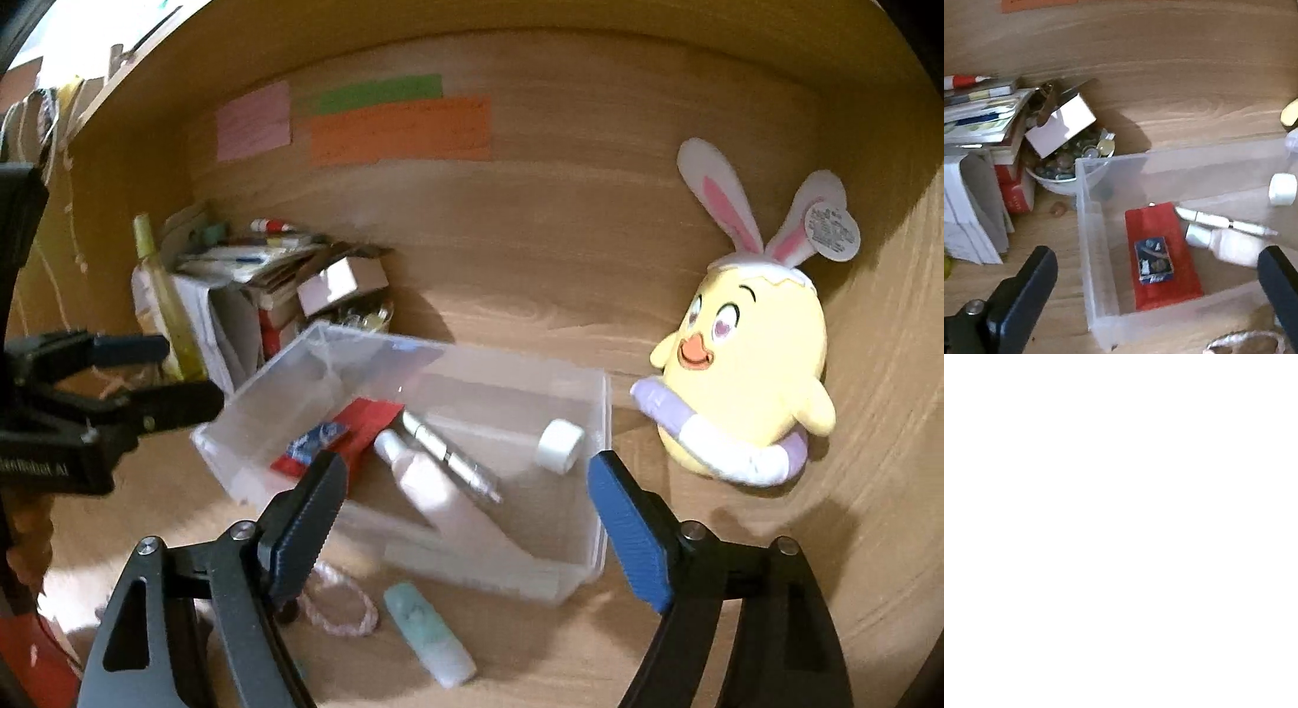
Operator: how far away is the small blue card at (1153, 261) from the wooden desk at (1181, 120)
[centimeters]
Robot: 22.7
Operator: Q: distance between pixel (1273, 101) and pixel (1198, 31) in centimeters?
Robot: 17.3
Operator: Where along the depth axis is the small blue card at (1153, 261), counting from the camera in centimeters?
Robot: 23.0
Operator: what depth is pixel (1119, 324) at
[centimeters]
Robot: 15.5
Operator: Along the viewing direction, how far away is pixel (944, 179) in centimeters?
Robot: 19.7
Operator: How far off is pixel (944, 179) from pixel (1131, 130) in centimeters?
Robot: 25.6
